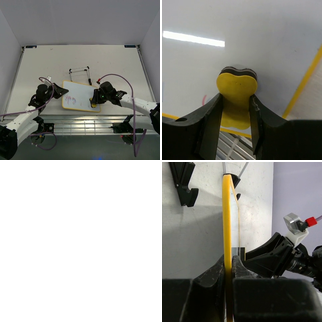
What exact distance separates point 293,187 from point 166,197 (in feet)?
2.343

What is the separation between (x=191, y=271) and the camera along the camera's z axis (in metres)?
0.244

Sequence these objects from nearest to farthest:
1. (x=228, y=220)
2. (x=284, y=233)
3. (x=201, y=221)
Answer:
(x=228, y=220)
(x=201, y=221)
(x=284, y=233)

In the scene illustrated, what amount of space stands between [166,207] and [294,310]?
216 millimetres

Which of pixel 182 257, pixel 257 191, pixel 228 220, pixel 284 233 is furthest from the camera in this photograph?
pixel 284 233

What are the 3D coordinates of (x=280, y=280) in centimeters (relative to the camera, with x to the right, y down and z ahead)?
(1.0, 1.0, 3.2)

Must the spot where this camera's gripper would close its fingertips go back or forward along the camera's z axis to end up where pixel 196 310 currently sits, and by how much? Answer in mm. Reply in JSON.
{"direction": "back", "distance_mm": 106}

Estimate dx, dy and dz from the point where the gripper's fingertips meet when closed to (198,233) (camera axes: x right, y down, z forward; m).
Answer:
(-0.073, -0.035, 0.106)

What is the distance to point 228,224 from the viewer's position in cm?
9.7

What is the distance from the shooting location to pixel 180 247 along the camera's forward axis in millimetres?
219

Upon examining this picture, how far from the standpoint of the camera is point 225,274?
101 mm

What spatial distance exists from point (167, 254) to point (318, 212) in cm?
74.3

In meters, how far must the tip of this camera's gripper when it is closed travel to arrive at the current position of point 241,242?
0.279

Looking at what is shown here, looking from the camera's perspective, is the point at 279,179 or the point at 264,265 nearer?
the point at 264,265

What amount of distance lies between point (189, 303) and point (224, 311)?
0.068 m

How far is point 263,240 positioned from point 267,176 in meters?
0.305

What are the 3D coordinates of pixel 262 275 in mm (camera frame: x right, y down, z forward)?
(51, 83, 328)

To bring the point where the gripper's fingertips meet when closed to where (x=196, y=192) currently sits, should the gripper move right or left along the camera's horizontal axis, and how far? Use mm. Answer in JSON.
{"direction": "left", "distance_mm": 57}

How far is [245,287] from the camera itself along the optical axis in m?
0.031

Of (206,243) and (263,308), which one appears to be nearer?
(263,308)

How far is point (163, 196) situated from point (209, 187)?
111 millimetres

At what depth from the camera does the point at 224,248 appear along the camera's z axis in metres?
0.102

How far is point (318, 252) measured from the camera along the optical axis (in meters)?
0.310

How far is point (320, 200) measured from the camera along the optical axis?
2.266 ft

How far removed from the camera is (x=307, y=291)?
3.2 centimetres

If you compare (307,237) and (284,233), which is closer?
(307,237)

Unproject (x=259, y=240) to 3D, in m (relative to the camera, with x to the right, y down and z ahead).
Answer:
(0.079, -0.005, 0.589)
